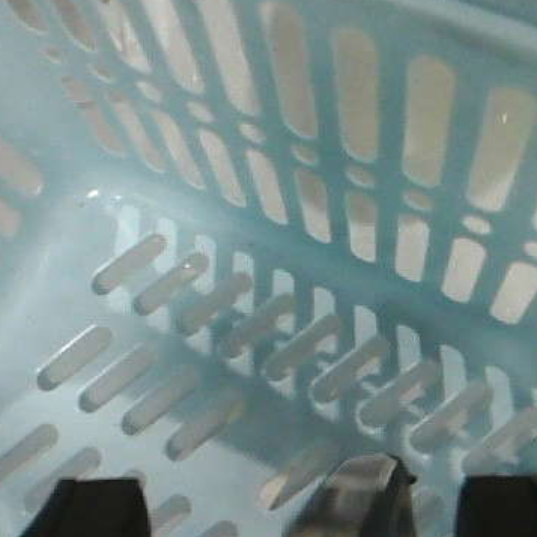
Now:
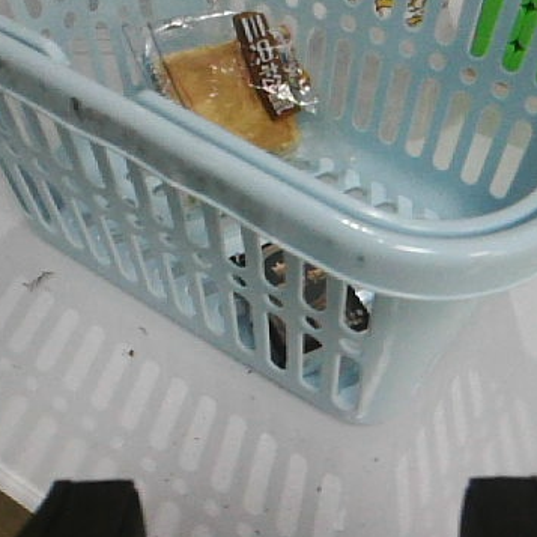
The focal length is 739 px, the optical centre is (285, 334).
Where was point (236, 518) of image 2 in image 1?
out of view
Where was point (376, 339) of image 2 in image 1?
out of view
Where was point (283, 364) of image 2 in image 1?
out of view
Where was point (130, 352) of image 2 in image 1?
out of view
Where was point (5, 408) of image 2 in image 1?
out of view
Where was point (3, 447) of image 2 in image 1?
out of view
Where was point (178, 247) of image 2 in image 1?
out of view
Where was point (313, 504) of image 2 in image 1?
out of view
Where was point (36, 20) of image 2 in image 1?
out of view
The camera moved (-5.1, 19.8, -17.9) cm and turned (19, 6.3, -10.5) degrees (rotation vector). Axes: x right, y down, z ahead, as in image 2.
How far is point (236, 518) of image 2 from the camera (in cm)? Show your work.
Match in image 1: out of view, so can't triangulate
Depth by eye ≈ 35.9 cm
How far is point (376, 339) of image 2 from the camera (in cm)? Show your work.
Match in image 1: out of view, so can't triangulate
Depth by eye ≈ 29.0 cm
